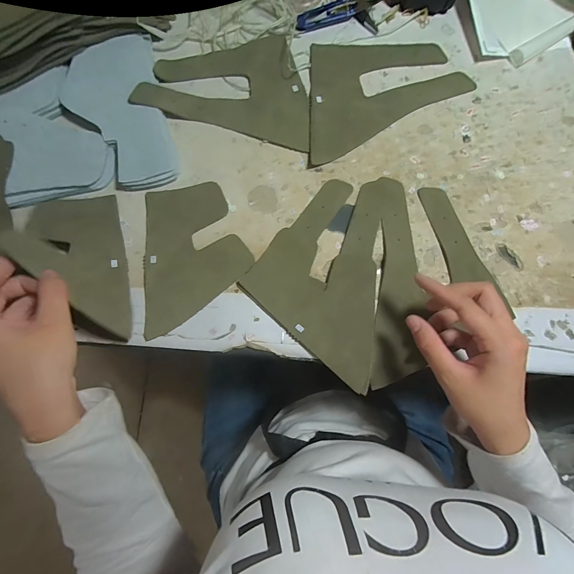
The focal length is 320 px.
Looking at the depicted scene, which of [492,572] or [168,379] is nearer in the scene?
[492,572]

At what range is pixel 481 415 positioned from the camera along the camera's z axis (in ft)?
0.78

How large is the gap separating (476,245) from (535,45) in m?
0.25

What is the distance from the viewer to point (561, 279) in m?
0.33

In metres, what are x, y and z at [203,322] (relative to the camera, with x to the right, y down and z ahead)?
(-0.082, 0.035, 0.316)

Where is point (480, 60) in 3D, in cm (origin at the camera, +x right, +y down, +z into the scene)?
(22.6, -26.5, 37.8)

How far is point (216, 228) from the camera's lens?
336 mm

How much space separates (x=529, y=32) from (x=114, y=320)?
562 millimetres

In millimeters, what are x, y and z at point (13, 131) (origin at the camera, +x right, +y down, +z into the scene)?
(-277, -157, 328)

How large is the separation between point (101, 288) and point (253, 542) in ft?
0.81

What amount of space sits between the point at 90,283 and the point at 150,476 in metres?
0.19

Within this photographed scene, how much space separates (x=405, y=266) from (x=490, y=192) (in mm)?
130

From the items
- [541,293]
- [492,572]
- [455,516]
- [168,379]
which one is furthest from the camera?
[168,379]

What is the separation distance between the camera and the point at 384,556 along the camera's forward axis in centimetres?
16.8

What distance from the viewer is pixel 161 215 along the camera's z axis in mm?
339

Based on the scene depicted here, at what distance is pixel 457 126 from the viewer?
36.4 cm

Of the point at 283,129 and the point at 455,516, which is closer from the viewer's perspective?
the point at 455,516

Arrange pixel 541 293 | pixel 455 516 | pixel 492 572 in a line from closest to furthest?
1. pixel 492 572
2. pixel 455 516
3. pixel 541 293

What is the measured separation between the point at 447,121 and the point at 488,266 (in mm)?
172

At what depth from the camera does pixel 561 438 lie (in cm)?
43.0

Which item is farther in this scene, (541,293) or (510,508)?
(541,293)

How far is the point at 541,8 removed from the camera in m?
0.39

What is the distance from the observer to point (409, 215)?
0.34m
